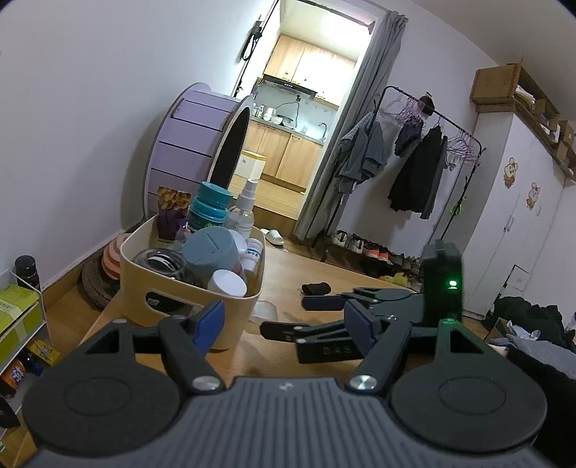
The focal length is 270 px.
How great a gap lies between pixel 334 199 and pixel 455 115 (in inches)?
57.09

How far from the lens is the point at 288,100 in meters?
3.593

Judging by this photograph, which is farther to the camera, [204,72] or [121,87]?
[204,72]

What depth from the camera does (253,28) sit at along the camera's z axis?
1742 millimetres

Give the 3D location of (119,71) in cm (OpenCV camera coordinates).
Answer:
(-55.5, -57.1, 63.2)

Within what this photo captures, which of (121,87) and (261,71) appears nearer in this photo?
(121,87)

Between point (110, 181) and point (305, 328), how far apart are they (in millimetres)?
1039

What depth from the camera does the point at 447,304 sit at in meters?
0.176

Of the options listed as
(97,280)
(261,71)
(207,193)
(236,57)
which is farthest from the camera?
(261,71)

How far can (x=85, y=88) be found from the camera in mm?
523

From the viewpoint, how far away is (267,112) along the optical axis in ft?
11.255

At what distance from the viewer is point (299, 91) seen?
11.219ft

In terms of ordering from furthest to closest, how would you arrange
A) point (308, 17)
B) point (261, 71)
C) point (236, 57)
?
point (261, 71), point (308, 17), point (236, 57)

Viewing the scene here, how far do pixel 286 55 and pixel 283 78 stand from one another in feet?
1.220

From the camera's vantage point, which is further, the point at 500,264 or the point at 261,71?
the point at 261,71

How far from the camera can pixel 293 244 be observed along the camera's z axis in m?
2.137

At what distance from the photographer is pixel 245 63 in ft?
7.026

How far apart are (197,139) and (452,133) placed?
1.984 metres

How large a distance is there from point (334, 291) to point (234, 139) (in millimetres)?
1420

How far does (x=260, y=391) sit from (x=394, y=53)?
2.425m

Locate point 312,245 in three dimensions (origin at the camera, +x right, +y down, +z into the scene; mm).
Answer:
(223, 32, 2215)

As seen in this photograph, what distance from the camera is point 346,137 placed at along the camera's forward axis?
1.702m

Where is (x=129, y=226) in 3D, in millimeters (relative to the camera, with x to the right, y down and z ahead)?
(-807, -79, 1221)
